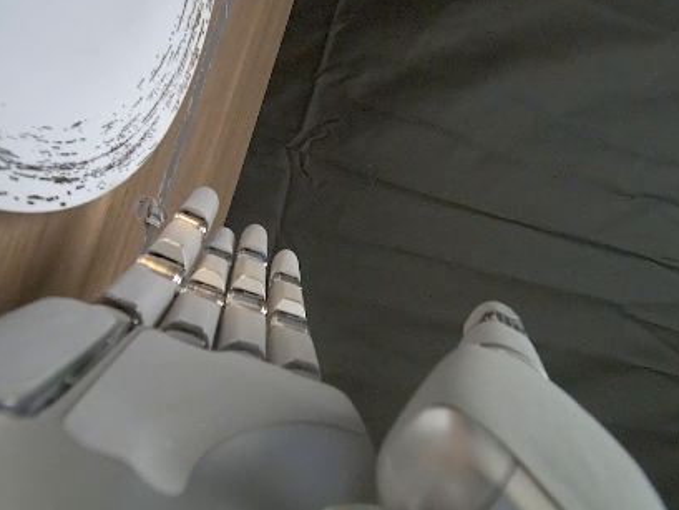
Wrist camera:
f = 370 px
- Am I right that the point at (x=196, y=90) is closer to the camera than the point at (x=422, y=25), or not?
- yes
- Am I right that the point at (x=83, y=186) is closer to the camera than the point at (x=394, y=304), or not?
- yes
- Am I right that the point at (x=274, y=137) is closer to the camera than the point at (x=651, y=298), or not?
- yes
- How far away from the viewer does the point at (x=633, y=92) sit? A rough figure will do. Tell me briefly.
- Looks like 72 cm.
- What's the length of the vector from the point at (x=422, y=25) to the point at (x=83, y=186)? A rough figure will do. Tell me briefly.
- About 65 cm.
